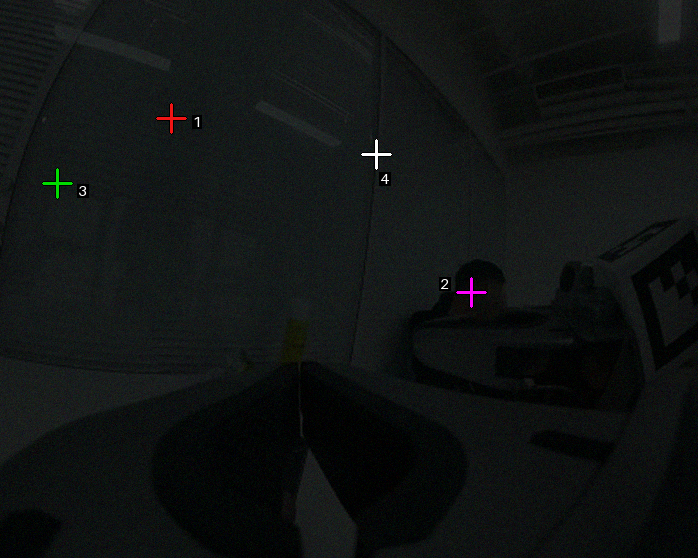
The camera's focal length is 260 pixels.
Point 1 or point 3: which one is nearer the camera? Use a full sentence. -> Comparing point 1 and point 3, the smaller distance from the camera belongs to point 3.
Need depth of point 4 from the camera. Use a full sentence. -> The camera depth at point 4 is 1009 millimetres.
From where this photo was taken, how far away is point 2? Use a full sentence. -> The distance from the camera to point 2 comes out to 1052 millimetres.
